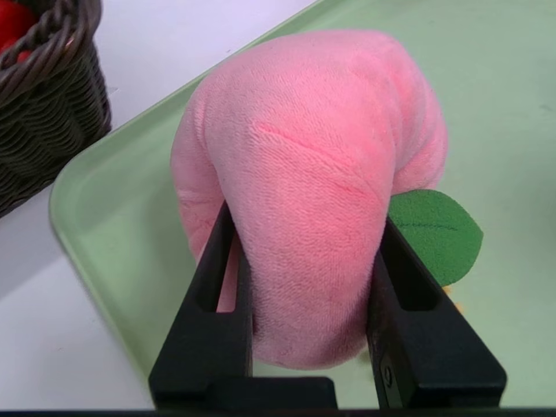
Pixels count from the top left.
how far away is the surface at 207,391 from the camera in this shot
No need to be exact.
6cm
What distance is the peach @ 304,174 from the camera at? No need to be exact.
8cm
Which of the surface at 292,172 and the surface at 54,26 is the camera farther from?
the surface at 54,26
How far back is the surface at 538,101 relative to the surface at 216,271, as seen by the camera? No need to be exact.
14cm
